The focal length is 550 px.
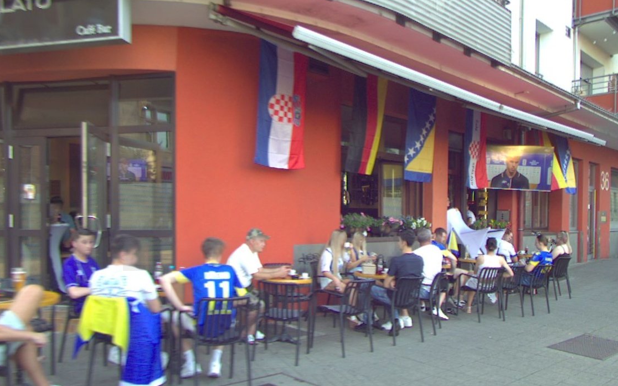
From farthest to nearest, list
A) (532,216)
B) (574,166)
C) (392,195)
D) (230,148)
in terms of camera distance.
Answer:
(574,166) > (532,216) > (392,195) > (230,148)

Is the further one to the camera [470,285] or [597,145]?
[597,145]

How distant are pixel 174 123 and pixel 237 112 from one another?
844 mm

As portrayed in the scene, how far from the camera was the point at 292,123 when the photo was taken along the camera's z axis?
24.2ft

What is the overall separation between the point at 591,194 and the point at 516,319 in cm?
1032

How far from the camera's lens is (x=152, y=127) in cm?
717

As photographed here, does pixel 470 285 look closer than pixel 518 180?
Yes

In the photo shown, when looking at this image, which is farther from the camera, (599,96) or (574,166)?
(574,166)

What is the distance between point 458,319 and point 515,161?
5.51m

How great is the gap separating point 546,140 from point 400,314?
28.0 feet

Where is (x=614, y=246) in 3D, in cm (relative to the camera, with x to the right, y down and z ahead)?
(1043, 177, 1903)

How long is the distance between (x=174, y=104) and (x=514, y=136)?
8722 millimetres

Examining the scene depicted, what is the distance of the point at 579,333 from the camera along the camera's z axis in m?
7.49

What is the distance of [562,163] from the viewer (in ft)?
50.2

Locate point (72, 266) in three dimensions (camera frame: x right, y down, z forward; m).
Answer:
(-2.29, 0.68, 5.22)

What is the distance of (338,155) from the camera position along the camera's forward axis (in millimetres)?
8517

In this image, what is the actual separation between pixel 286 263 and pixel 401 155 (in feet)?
14.4

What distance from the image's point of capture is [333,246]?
24.8 feet

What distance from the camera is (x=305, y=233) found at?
7.94m

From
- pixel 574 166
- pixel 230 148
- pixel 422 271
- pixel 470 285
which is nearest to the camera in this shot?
pixel 422 271

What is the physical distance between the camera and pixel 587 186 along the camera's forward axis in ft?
54.4

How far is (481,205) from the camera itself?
55.7 feet

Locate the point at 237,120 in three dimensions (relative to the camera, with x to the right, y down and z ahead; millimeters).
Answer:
(-960, -917, 7350)
